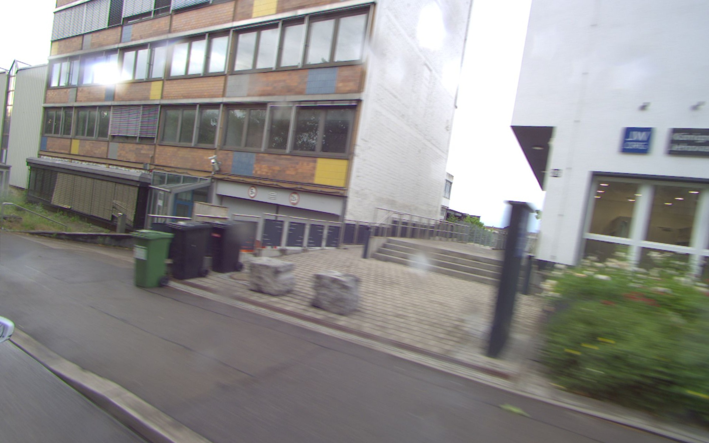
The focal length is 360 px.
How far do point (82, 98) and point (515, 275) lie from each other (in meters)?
29.1

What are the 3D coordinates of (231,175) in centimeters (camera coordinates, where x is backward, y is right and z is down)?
(-1620, -553, -239)

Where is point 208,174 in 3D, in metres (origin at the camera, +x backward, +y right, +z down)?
(-17.04, -6.90, -2.55)

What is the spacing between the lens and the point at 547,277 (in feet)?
30.6

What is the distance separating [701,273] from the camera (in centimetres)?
841

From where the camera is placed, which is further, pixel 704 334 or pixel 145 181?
pixel 145 181

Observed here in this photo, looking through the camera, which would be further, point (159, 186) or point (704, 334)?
point (159, 186)

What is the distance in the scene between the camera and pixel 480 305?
23.8 feet

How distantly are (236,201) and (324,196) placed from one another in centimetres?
531

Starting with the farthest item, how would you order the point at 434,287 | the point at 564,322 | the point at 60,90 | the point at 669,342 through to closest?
1. the point at 60,90
2. the point at 434,287
3. the point at 564,322
4. the point at 669,342

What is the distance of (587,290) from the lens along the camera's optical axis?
552 centimetres

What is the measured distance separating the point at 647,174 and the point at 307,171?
410 inches

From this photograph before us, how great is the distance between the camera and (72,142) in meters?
24.3

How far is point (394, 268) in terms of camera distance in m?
10.3

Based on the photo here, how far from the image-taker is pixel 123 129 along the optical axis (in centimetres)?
2100

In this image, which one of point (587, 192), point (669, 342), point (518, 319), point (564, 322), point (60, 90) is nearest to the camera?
point (669, 342)

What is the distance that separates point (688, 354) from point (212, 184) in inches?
670

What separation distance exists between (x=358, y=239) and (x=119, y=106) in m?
17.3

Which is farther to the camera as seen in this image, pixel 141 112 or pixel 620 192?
pixel 141 112

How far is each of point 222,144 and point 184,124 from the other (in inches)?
211

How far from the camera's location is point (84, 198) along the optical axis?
22.1 metres

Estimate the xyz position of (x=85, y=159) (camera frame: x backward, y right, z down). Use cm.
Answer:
(-2325, -1725, -443)

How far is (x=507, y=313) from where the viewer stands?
436cm
